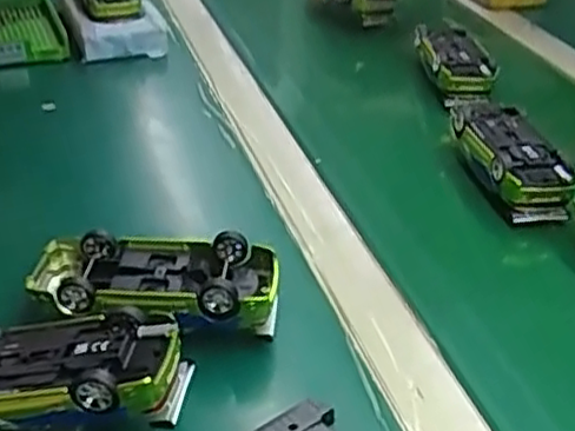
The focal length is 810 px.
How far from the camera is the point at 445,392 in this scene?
0.405 metres

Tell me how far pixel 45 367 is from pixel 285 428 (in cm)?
11.2

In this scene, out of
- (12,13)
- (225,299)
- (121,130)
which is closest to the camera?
(225,299)

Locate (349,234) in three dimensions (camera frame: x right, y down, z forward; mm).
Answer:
(39, 12, 513)

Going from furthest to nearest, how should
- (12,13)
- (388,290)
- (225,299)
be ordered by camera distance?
(12,13) > (388,290) > (225,299)

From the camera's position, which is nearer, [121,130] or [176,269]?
[176,269]

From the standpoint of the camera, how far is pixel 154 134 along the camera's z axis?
25.18 inches

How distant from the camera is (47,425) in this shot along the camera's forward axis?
0.357 meters

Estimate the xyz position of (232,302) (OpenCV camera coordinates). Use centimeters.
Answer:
(-2.8, 4.4, 41.5)

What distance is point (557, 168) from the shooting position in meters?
0.534

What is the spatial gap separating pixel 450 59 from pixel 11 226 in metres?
0.390

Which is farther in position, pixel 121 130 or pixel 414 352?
pixel 121 130

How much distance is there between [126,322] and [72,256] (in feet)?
0.301

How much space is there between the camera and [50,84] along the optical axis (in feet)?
2.368

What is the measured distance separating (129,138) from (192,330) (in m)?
0.265

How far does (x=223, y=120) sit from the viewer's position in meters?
0.646

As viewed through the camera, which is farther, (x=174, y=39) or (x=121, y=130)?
(x=174, y=39)

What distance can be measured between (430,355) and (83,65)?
0.456 meters

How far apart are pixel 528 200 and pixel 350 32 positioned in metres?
0.384

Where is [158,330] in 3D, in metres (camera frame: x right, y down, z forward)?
(-0.058, 0.052, 0.363)

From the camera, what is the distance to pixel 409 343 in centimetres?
43.4

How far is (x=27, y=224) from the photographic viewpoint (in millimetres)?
593

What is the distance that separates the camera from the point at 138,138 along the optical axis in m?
0.645
